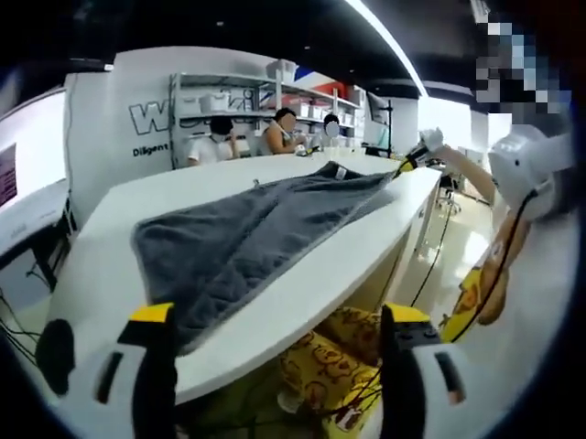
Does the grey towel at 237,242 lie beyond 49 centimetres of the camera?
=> No
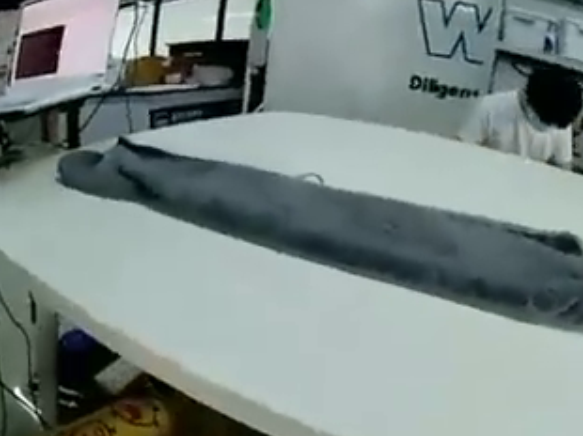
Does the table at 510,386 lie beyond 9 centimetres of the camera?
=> Yes
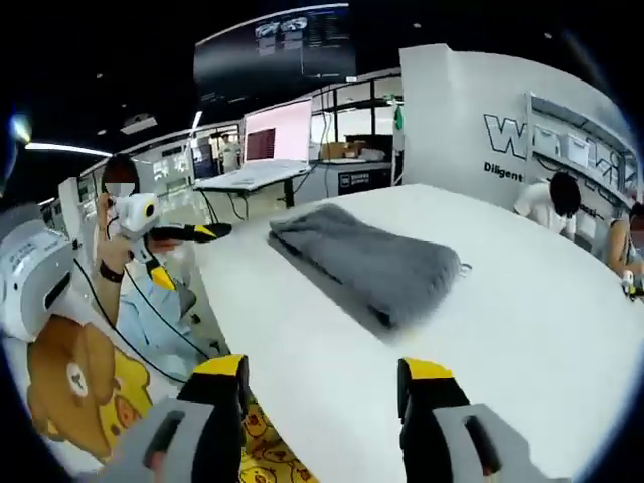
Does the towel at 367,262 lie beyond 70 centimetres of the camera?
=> No
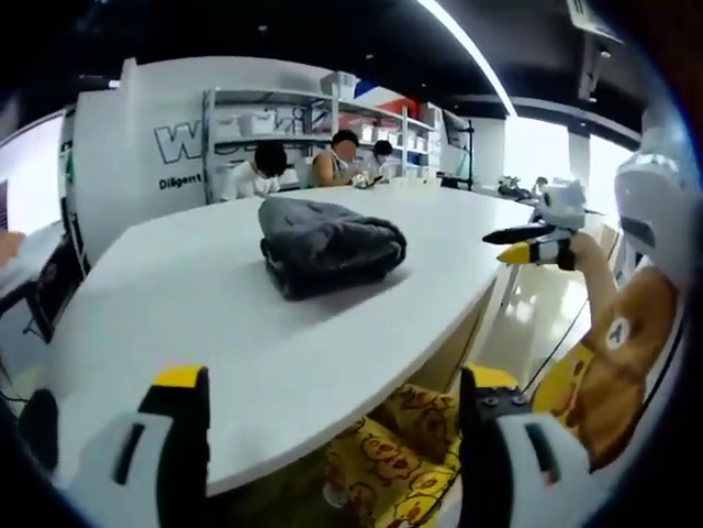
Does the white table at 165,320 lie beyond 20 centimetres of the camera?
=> Yes
